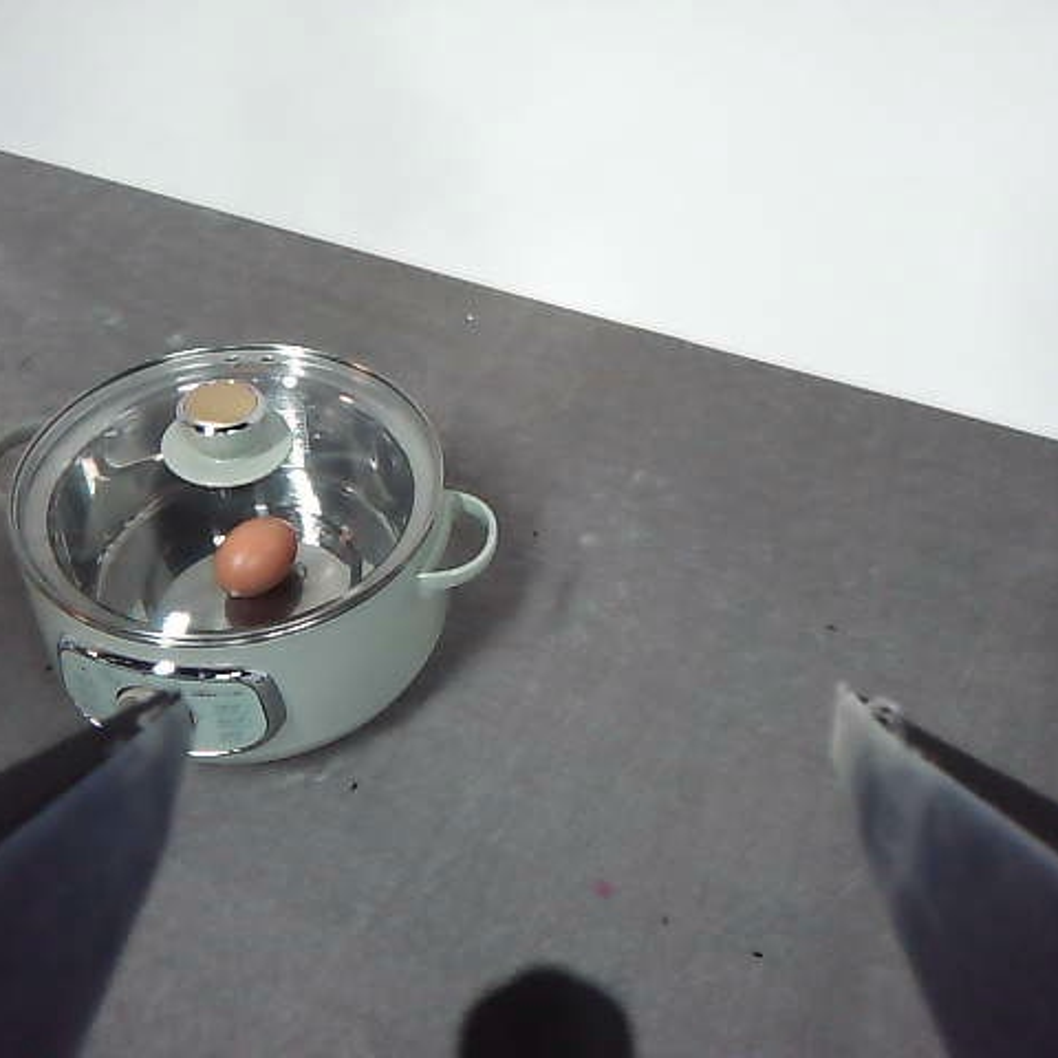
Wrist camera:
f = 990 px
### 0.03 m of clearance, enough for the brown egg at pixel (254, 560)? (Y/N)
N.

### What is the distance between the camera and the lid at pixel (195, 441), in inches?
20.5 in from the camera.

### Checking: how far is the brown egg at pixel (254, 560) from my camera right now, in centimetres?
I'd say 59.7 cm.

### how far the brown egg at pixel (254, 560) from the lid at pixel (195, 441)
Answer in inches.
It's about 4.0 in.

